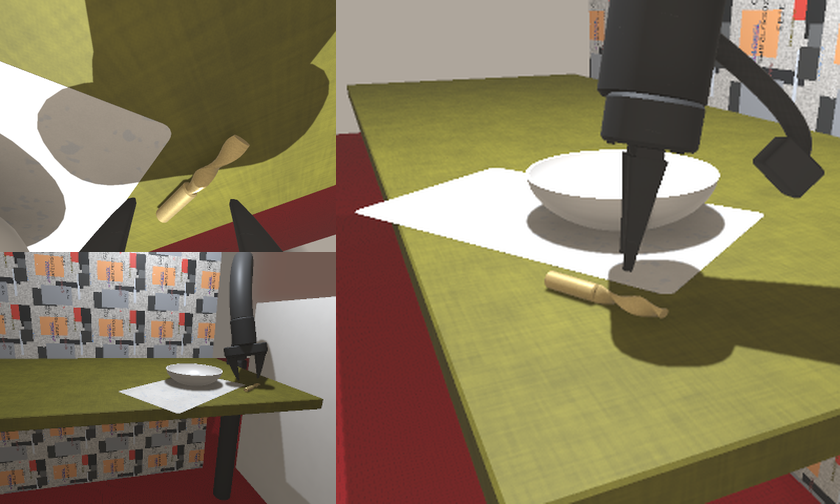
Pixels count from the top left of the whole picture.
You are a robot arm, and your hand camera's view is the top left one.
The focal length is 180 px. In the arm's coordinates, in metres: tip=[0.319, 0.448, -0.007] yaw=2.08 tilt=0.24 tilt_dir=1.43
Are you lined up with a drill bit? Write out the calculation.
Drill bit: at (201, 178)
Going straight down, the gripper lands at: (176, 166)
Error right in the image ≈ 0.016 m
Error up in the image ≈ -0.007 m
Image right, in the arm's axes = (cos(yaw), sin(yaw)) = (cos(2.08), sin(2.08)) = (-0.487, 0.873)
Image up, in the arm's axes = (-sin(yaw), cos(yaw)) = (-0.873, -0.487)
Move = error right × image right + error up × image up = 0.016 × (-0.487, 0.873) + (-0.007) × (-0.873, -0.487) = (-0.002, 0.017) m
Goal = tip + move = (0.319, 0.448) + (-0.002, 0.017) = (0.317, 0.465) m
Length of the move = √((-0.002)² + 0.017²) = 0.017 m
Lined up (within 0.02 m)? 0.017 < 0.02, so yes
